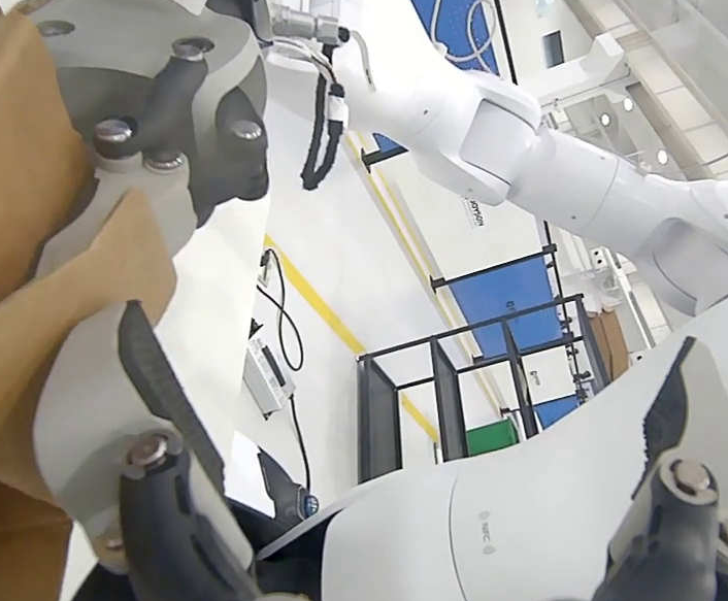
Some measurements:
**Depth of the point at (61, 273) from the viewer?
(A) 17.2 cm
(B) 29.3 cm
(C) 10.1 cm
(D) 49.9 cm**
C

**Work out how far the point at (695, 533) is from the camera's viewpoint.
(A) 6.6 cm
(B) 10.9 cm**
A

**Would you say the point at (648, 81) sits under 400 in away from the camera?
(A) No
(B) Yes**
B

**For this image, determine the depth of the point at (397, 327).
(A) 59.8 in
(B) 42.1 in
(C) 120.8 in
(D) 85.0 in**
C

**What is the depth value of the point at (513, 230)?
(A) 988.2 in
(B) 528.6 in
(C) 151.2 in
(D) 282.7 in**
C

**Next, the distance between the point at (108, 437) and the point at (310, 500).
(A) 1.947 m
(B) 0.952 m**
B

